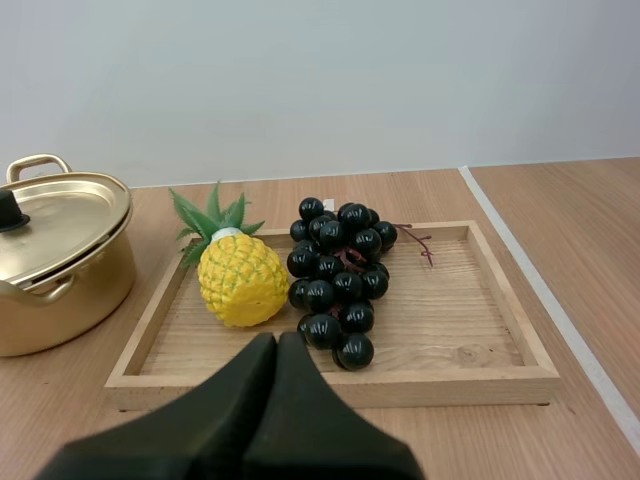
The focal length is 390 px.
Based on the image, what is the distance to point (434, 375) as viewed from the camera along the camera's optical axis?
218 millimetres

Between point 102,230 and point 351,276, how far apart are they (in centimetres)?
18.1

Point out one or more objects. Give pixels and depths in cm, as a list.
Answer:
- yellow pineapple (239, 275): 24.3 cm
- gold pot (56, 265): 24.7 cm
- wooden tray (440, 320): 26.9 cm

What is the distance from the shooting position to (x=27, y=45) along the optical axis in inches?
15.61

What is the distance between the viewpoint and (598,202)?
387 mm

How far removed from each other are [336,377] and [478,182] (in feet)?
1.025

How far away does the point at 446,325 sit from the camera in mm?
265

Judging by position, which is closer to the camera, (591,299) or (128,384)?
(128,384)

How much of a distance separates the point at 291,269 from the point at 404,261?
10.3cm

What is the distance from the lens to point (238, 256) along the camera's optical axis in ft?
0.825

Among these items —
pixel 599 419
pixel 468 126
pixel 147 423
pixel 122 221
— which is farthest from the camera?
pixel 468 126

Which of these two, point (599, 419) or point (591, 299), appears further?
point (591, 299)

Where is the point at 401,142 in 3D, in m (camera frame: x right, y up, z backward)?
(0.092, 0.119, -0.453)

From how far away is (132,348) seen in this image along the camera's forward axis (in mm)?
250

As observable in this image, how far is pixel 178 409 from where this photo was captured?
0.215 feet

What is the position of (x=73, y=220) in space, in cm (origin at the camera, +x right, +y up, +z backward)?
(-19.1, 1.8, -29.5)

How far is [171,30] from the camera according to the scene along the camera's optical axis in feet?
1.268

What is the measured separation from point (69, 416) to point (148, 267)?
0.481 feet
